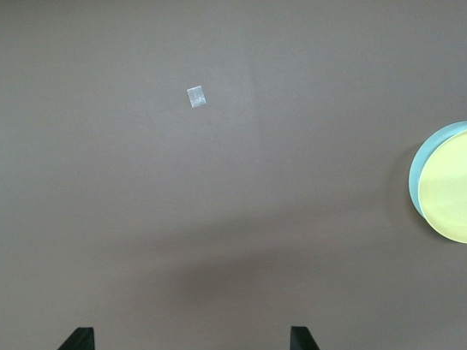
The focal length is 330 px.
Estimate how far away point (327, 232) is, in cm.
55.9
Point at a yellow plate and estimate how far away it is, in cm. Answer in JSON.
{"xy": [452, 186], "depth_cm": 52.5}
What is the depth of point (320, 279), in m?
0.57
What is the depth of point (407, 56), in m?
0.51
